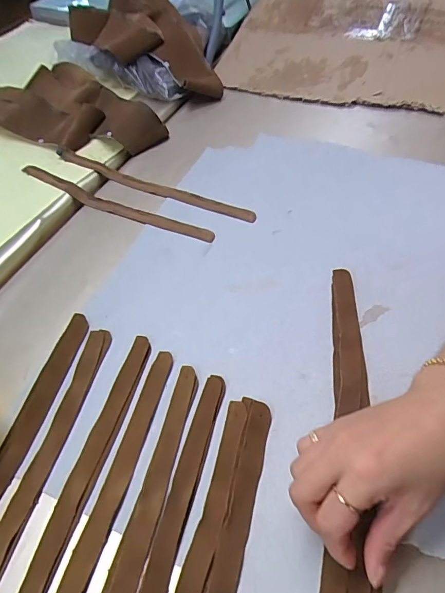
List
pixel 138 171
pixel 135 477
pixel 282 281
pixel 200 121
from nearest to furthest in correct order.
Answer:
pixel 135 477, pixel 282 281, pixel 138 171, pixel 200 121

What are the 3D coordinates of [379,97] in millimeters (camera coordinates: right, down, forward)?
(239, -302, 627)

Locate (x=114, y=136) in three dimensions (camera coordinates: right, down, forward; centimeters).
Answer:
(-15.5, -23.0, 59.3)

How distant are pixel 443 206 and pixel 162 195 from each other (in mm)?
351

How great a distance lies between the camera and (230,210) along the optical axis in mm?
519

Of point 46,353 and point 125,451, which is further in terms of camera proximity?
point 46,353

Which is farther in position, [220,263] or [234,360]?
[220,263]

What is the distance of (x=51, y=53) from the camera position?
30.57 inches

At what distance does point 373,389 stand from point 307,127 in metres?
0.413

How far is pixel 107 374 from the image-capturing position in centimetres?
39.6

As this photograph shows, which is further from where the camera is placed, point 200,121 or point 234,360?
point 200,121

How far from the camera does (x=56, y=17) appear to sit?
0.932 metres

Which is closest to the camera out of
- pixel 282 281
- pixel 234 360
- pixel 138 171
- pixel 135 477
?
pixel 135 477

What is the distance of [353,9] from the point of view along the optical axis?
2.456ft

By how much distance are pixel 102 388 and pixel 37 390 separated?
0.204 ft

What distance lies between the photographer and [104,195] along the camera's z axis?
555 mm

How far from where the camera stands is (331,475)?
0.263 metres

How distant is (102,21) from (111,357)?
2.147 feet

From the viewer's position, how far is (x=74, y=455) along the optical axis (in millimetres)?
356

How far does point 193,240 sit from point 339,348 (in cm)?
21.4

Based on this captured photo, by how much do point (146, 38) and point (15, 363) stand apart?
0.558 m

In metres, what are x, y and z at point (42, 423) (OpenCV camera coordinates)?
(-0.161, 0.113, 0.369)

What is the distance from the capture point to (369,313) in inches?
16.14
